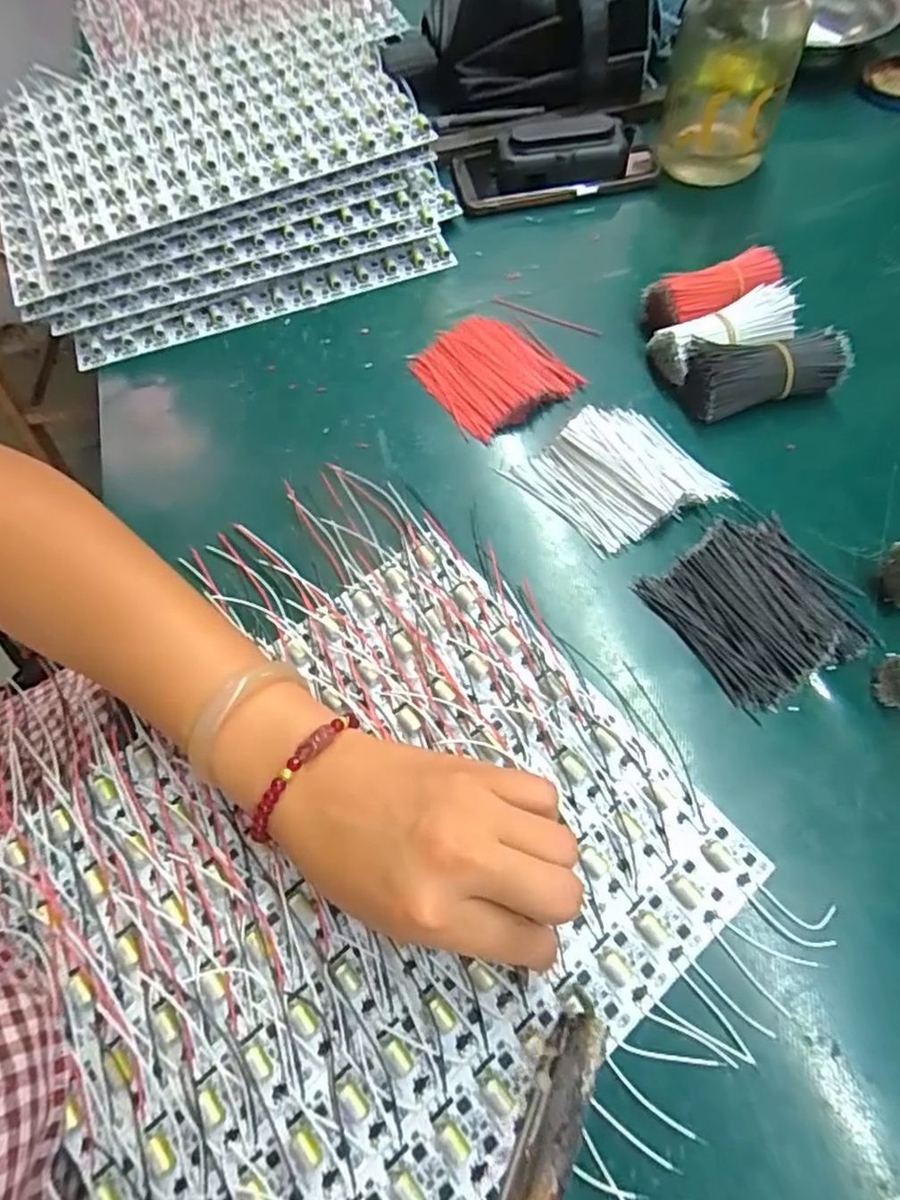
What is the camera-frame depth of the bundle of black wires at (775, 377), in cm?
39.1
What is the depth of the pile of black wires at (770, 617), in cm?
33.1
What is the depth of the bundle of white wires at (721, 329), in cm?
40.8
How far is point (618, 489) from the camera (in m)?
0.365
